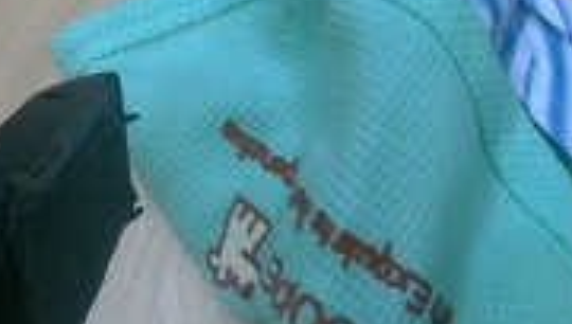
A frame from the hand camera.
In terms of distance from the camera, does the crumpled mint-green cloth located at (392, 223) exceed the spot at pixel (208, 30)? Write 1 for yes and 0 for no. 0
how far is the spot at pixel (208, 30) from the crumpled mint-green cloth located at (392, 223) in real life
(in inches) Approximately 3 in.
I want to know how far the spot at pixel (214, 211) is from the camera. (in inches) Approximately 7 in.
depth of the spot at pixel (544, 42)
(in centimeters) Approximately 18 cm.
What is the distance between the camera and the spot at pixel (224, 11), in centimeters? Approximately 20 cm.
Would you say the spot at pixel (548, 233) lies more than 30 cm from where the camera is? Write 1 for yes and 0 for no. 0
